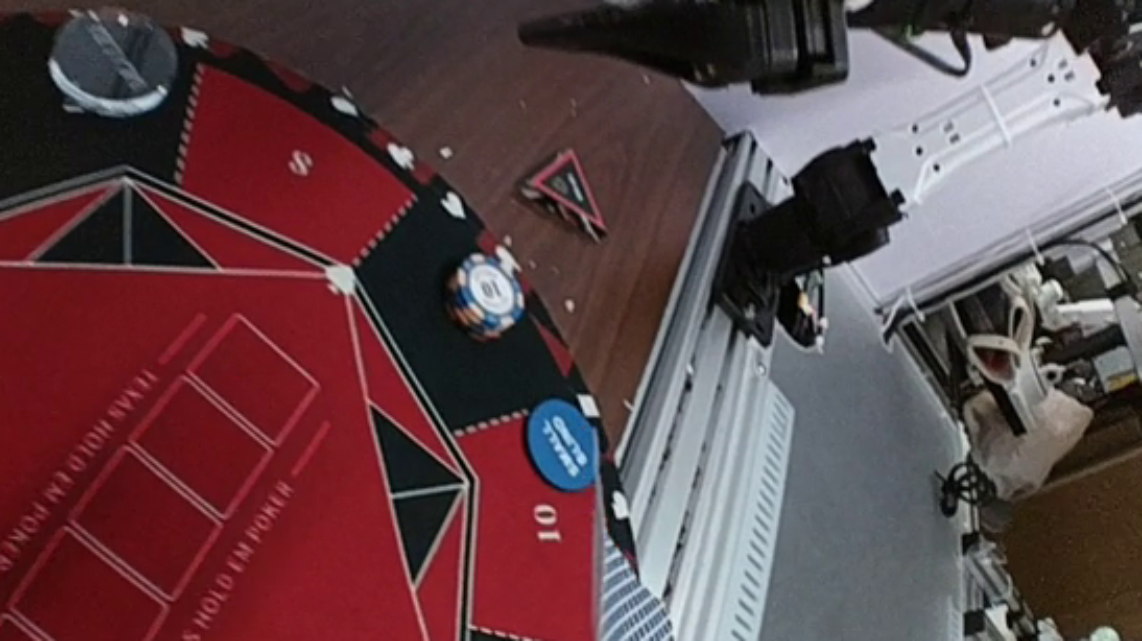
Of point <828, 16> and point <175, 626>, point <828, 16> is higher.
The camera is 25.6 cm above the tabletop.
